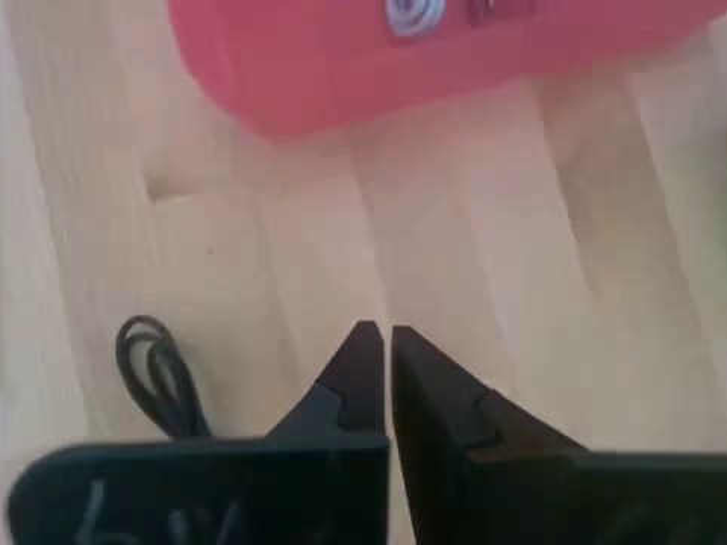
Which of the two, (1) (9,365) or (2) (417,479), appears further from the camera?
(1) (9,365)

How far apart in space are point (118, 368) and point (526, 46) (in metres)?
0.219

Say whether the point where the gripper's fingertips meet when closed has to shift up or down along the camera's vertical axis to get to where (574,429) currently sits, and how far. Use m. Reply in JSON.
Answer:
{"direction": "down", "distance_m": 0.053}

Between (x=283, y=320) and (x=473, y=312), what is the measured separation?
8.6cm

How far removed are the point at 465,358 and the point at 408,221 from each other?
67mm

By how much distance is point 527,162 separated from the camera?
0.234 metres

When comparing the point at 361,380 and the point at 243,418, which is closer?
the point at 361,380

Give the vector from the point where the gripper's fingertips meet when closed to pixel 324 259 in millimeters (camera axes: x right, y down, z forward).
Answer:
(-25, -24, 115)

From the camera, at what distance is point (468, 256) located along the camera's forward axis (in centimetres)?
22.8

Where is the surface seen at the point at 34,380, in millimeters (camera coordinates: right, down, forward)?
(-146, 48, 212)

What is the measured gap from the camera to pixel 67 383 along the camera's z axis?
21.3 cm

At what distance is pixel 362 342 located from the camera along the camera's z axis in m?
0.093

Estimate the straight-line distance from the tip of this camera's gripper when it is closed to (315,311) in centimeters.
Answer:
11.6

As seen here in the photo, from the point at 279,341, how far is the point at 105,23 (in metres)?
0.172

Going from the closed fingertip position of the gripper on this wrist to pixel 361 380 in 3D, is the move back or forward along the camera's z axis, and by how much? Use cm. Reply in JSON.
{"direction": "back", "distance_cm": 3.4}

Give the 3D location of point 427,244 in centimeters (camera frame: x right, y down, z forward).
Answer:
(2.9, -1.3, 22.8)

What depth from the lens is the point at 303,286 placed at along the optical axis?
8.77 inches

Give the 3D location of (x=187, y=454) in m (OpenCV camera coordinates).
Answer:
(-0.013, 0.013, 0.036)

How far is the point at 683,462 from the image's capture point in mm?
37

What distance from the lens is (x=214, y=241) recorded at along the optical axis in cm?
22.2

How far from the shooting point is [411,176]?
0.230m

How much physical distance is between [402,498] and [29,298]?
189mm

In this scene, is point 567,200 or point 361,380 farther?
point 567,200

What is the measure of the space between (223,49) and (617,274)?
21.3cm

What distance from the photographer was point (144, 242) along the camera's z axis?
220mm
